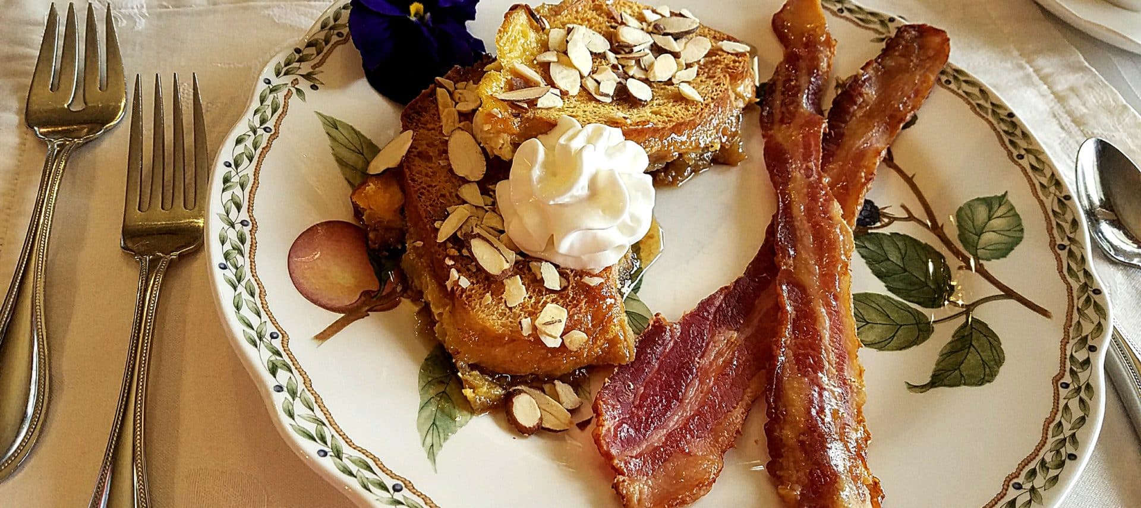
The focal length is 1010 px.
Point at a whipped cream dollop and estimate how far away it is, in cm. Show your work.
Position in the image: (577, 195)
Edges: (501, 214), (651, 177)
Span in the image = √((651 − 501)² + (214 − 177)²) = 154 px
Real span ≈ 4.5 cm
Depth = focal length × real span / span in the image = 1010 × 4.5 / 154 = 29.5 cm
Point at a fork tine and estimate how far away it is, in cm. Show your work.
Position in the image: (135, 154)
Edges: (129, 216), (138, 75)
Span in the image = √((138 − 129)² + (216 − 75)²) = 141 px
Real span ≈ 4.5 cm
Depth = focal length × real span / span in the image = 1010 × 4.5 / 141 = 32.2 cm
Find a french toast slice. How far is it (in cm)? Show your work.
Position in the image: (482, 291)
Edges: (403, 113), (564, 374)
Span in the image = √((564 − 403)² + (374 − 113)²) = 307 px
Real span ≈ 9.0 cm
Depth = focal length × real span / span in the image = 1010 × 9.0 / 307 = 29.6 cm
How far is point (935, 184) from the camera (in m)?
0.36
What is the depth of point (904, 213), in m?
0.35
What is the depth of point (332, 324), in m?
0.29
